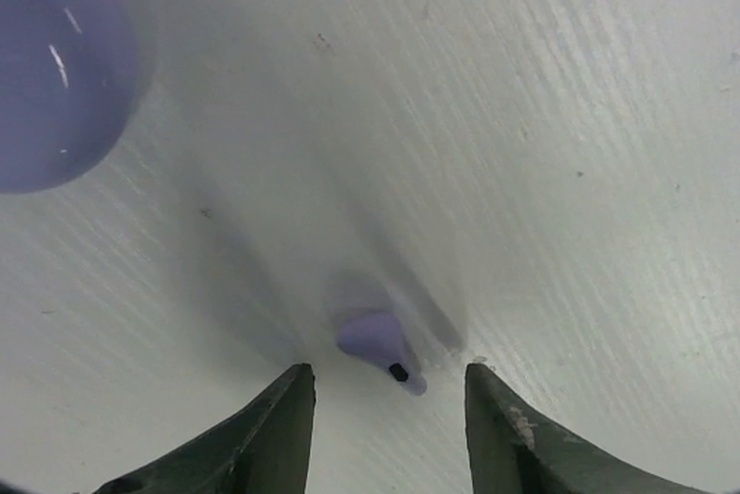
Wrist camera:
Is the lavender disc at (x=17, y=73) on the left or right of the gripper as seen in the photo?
Left, that's it.
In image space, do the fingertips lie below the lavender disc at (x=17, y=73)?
Yes.
